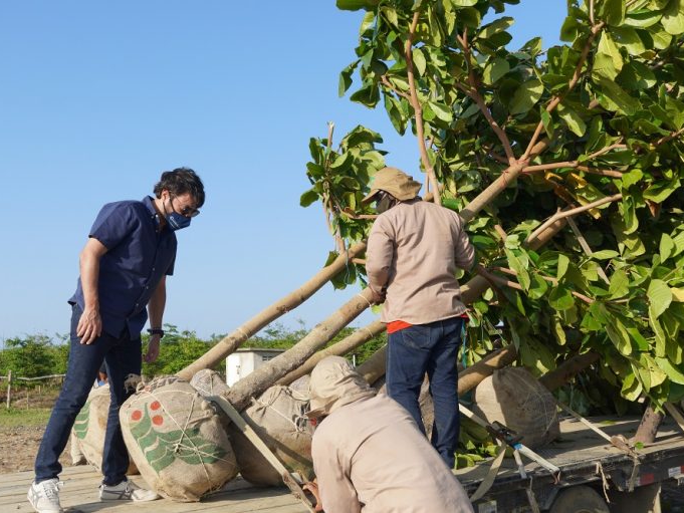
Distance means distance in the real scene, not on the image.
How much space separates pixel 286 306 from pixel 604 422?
2.65m

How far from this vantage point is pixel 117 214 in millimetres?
3564

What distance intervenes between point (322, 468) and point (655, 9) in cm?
302

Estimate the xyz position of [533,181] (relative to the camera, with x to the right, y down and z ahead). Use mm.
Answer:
(1239, -487, 5023)

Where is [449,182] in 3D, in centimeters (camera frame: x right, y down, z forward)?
(73, -50, 528)

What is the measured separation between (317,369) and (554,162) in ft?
9.63

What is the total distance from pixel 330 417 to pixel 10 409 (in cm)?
1996

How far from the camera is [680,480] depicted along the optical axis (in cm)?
472

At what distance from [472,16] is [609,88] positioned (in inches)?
34.2

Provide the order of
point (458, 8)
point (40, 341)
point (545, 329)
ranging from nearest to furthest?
point (458, 8)
point (545, 329)
point (40, 341)

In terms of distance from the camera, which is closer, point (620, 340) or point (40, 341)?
point (620, 340)

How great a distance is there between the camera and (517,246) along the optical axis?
4.50 metres

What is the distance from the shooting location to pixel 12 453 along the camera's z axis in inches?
445

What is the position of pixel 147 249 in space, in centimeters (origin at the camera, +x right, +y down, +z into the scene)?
(-92, -3, 367)

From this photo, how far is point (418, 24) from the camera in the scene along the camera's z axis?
4.47m

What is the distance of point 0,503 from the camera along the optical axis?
346 centimetres

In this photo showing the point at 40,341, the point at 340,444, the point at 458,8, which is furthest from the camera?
the point at 40,341

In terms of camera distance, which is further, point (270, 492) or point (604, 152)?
point (604, 152)

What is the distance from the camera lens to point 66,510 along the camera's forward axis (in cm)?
329

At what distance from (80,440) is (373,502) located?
244cm

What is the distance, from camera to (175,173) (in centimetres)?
372

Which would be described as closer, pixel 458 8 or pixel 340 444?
pixel 340 444

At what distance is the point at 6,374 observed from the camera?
23.2 meters
